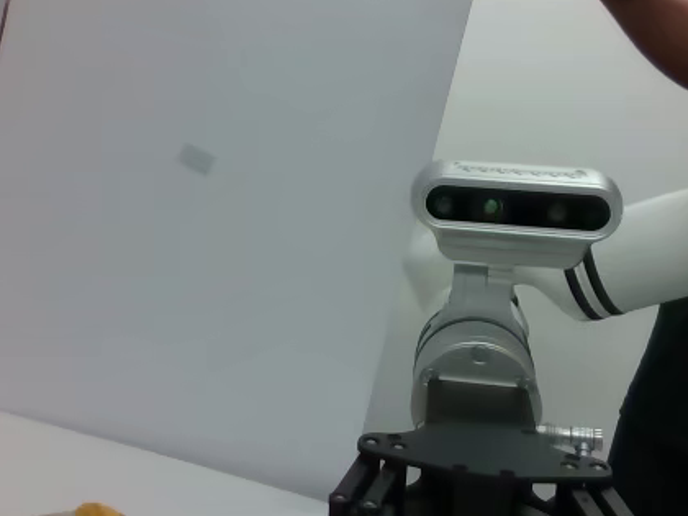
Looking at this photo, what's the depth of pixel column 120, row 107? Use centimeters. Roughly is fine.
Depth: 89 cm.
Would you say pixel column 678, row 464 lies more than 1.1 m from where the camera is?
No.
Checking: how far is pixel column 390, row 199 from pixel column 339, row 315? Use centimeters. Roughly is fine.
My estimate is 11 cm.
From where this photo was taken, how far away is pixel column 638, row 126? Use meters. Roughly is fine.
Pixel column 638, row 126 sits about 1.68 m away.
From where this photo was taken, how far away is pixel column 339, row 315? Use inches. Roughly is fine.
It's 34 in away.
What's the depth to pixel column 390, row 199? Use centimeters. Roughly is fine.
That's 87 cm.
